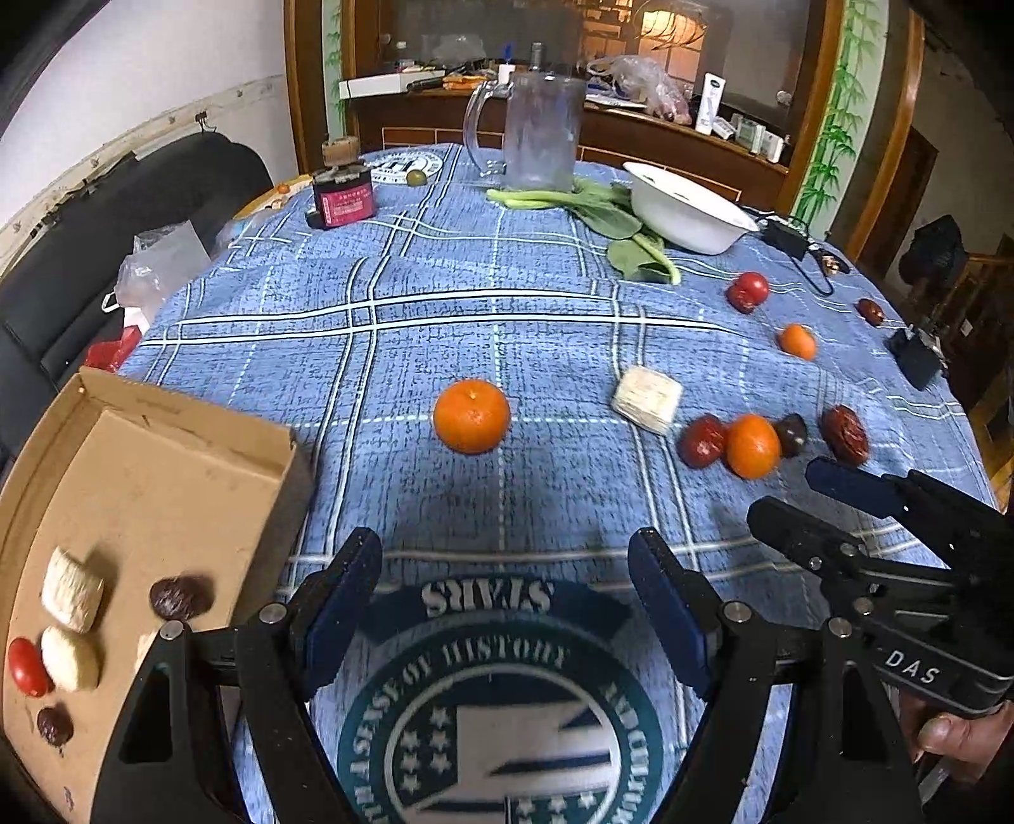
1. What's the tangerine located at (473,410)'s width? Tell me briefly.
Just about 0.033 m.
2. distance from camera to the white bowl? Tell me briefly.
It's about 0.285 m away.
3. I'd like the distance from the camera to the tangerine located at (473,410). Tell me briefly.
About 0.164 m.
